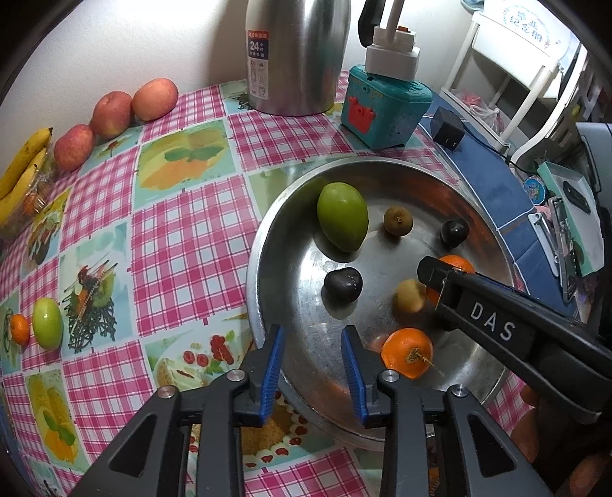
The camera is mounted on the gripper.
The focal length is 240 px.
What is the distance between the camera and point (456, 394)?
Its depth is about 6.1 cm.
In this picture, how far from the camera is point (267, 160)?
I'd estimate 21.5 cm.
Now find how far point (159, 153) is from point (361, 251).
Best guess: 25.2 cm.
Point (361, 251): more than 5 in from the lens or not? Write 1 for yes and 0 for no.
1
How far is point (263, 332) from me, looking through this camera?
Point (263, 332) sits about 12.8 cm away.
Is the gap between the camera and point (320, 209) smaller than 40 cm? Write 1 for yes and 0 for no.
1
